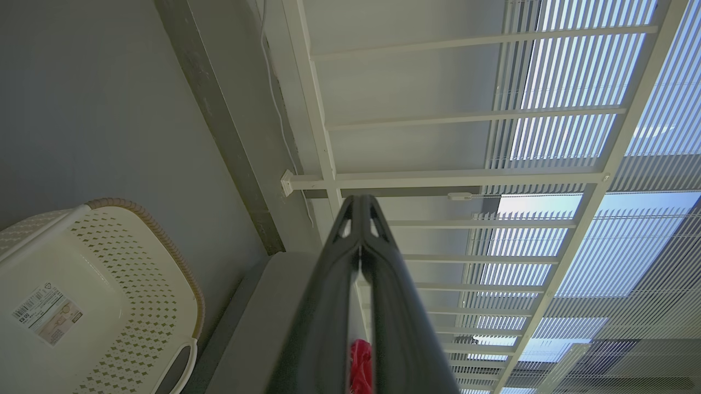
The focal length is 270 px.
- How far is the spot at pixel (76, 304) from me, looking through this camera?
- around 369 millimeters
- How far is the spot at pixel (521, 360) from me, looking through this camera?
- around 1853 millimeters
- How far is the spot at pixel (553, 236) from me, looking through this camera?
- around 1015 millimeters
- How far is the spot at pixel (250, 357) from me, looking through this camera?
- around 524 millimeters
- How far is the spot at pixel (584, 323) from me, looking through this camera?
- around 1513 millimeters
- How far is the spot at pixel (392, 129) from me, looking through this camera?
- around 996 millimeters
